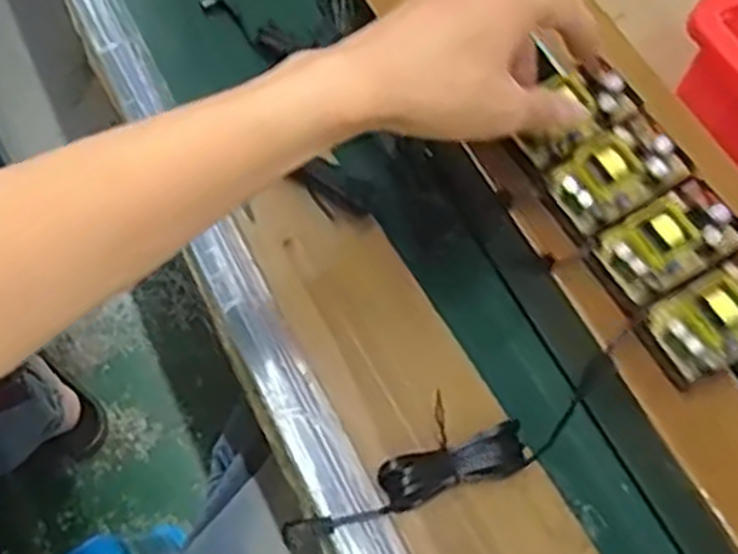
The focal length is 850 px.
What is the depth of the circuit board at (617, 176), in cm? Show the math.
Opposite edges: (555, 206), (669, 138)
Physical span: about 6.9 cm
Apparent span = sqrt((669 - 555)^2 + (206 - 138)^2) = 133 px
Distance from the camera = focal length * physical span / apparent span = 850 * 6.9 / 133 = 44.1 cm
